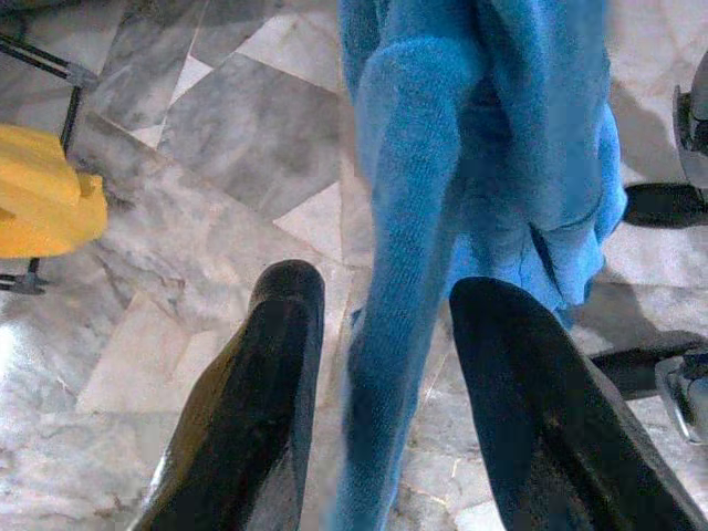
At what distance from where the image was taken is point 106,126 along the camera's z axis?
1.13 m

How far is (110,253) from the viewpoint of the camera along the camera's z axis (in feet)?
3.46

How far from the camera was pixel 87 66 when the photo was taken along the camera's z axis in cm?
119.9

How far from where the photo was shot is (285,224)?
891 mm

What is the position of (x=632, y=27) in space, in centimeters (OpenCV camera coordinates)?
(46.5, -40.2, 75.7)

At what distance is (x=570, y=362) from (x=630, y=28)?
0.91 metres

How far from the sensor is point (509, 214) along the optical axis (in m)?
0.13

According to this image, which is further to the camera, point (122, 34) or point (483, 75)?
point (122, 34)

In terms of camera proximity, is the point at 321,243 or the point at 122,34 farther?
the point at 122,34

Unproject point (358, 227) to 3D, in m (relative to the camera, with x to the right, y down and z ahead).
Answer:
(0.002, -0.069, 0.836)

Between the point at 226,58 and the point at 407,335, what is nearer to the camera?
the point at 407,335

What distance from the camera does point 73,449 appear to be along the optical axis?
39.01 inches

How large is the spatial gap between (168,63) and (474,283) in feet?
4.00

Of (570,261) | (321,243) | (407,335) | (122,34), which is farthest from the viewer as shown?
(122,34)

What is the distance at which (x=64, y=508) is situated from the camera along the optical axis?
3.182ft

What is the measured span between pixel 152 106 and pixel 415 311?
1.20 meters

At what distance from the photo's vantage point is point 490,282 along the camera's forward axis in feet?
0.29

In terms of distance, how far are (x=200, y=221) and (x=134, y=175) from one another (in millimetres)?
247

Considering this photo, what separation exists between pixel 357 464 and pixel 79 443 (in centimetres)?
115.5

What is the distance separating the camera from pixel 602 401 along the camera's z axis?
2.40 inches

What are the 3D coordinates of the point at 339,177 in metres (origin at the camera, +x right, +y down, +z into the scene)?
(-0.037, -0.167, 0.868)

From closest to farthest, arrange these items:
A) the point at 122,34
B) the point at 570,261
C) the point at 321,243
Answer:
the point at 570,261, the point at 321,243, the point at 122,34

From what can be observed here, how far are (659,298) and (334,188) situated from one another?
1.857 ft
